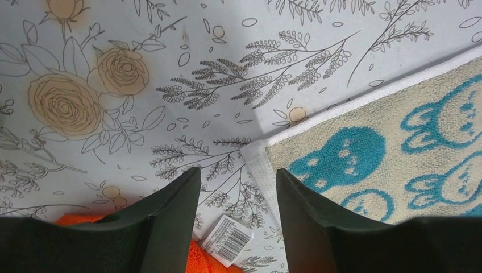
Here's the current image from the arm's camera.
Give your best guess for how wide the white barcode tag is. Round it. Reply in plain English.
Width-wise, the white barcode tag comes in at 1 inch.
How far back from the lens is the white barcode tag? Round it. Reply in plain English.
The picture puts the white barcode tag at a depth of 8 inches.
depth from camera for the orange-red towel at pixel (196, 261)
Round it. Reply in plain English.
The orange-red towel at pixel (196, 261) sits 8 inches from the camera.
